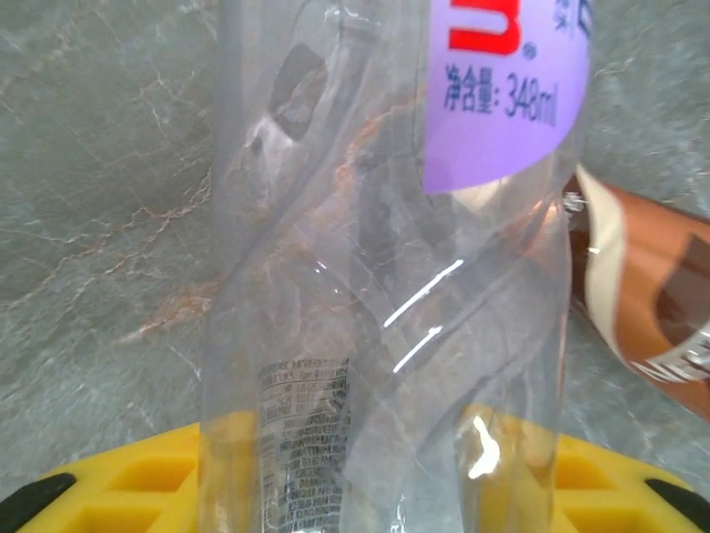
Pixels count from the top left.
Question: Who is nearer to the camera, point <582, 174> or point <629, 388>? Answer in JSON.
Answer: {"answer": "point <582, 174>"}

Question: camera to point <172, 37> distance pls
(in metres) Answer in JSON.
Answer: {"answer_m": 0.157}

Question: If I'm looking through this camera, how far away is point <144, 432> (metres)? Answer in JSON.
Answer: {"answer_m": 0.146}

Question: Distance of point <102, 73> from the lens (metres)? Answer in JSON.
Answer: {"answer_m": 0.151}

Question: What's the 3D distance point <144, 261> to point <172, 37> (metres)? Answer in JSON.
Answer: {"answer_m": 0.082}

Question: Which lies at a shorter distance from the camera: point <612, 152> or point <144, 261>? Answer in JSON.
Answer: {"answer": "point <144, 261>"}

Question: Estimate how far point <582, 174> lies from point <612, 152> in the physical scene. (in metres) Answer in JSON.
Answer: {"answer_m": 0.061}

